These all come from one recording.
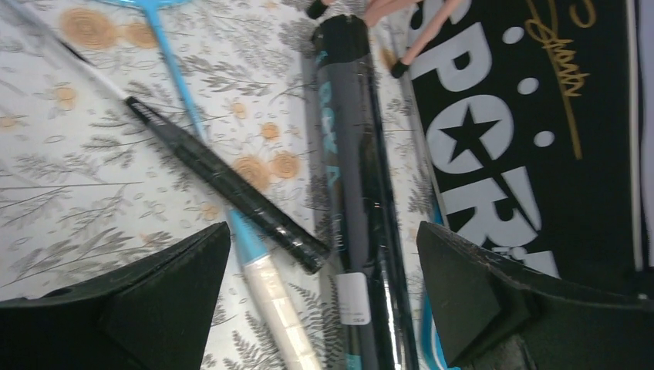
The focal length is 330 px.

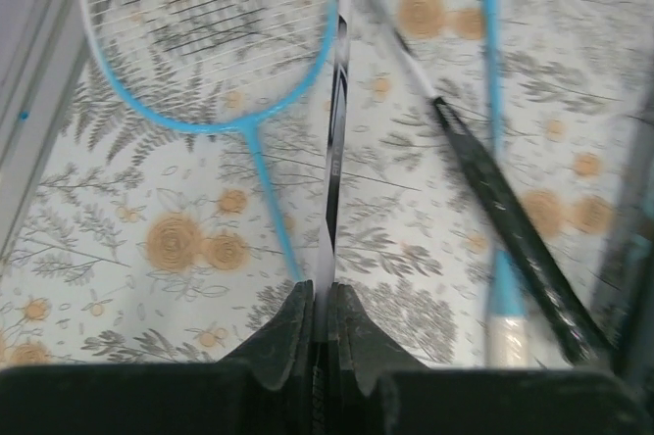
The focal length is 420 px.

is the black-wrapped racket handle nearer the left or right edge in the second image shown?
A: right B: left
A

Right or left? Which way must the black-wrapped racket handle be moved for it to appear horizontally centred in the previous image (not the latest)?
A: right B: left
A

